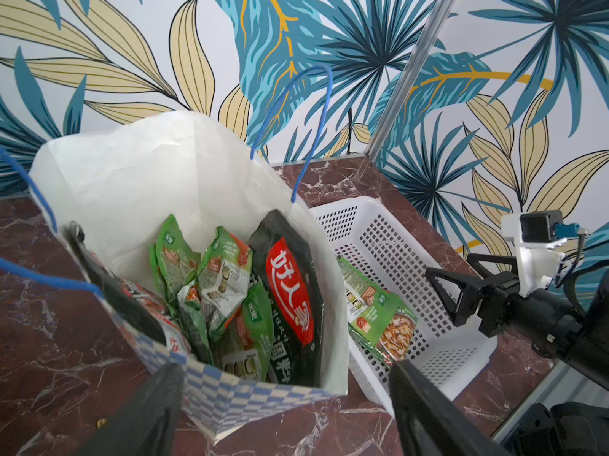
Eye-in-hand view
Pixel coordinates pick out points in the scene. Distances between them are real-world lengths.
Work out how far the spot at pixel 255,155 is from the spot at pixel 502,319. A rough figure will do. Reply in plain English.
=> Looks like 35 cm.
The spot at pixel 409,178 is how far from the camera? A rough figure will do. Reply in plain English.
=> I'd say 90 cm.
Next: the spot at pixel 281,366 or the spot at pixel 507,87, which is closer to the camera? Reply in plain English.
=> Going with the spot at pixel 281,366.
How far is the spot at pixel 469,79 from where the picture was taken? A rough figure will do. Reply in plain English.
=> About 70 cm from the camera.
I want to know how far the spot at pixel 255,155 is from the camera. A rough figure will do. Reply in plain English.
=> That's 29 cm.
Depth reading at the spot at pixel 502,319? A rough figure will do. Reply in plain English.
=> It's 33 cm away.
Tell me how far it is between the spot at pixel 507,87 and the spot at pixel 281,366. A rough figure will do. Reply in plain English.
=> About 76 cm apart.
